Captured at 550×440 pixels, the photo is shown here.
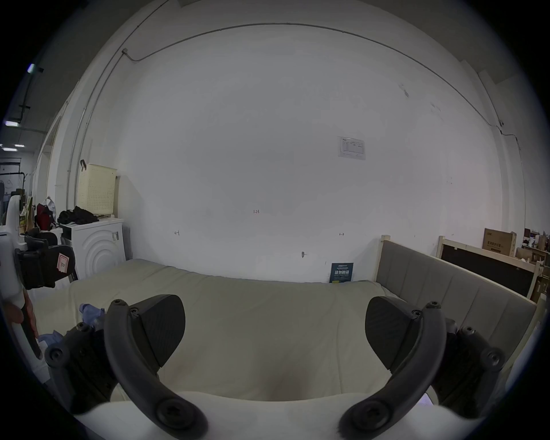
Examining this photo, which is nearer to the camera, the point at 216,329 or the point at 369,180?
the point at 216,329

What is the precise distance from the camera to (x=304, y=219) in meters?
1.098

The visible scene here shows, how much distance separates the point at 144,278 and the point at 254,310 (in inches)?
30.63

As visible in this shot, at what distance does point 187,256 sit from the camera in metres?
1.154

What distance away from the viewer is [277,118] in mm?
1039

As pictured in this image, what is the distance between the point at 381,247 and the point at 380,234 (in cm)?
10.8

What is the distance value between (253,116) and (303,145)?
1.440ft

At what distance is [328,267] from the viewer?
1.119 meters

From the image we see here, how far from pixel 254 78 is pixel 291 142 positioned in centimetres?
68.9

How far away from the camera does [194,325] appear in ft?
1.735

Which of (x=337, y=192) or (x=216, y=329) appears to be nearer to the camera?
(x=216, y=329)

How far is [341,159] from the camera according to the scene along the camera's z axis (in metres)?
1.049

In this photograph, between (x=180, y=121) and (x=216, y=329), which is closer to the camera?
(x=216, y=329)

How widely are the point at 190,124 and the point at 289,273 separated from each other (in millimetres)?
1425

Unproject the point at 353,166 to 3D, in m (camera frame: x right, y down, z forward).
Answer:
(0.563, -0.385, 1.049)

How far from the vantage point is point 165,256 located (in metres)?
1.167

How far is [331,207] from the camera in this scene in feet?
3.553

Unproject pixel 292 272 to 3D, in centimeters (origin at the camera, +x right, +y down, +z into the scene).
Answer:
(12.8, 37.8, 113.1)

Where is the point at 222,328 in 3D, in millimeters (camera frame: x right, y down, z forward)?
(-216, 443, 548)

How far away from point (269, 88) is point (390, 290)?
5.533ft

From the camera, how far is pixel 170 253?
1162 mm
